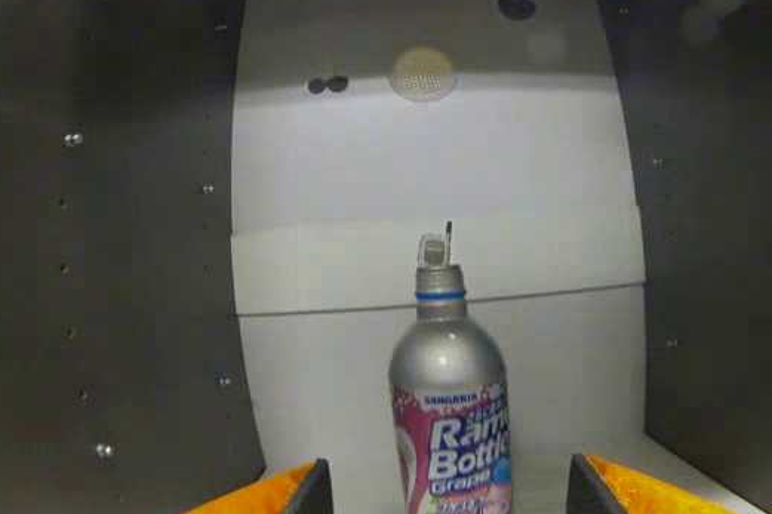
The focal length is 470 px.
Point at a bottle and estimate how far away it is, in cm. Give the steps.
Position in the image: (451, 433)
Endpoints: (391, 403), (507, 392)
Apparent size = sqrt((507 - 391)**2 + (403 - 392)**2) = 117 px
Real size ~ 5.5 cm
Distance from the camera = focal length * real size / apparent size = 470 * 5.5 / 117 = 22.1 cm
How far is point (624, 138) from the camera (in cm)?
39.0
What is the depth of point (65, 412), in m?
0.137
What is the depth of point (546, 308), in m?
0.371
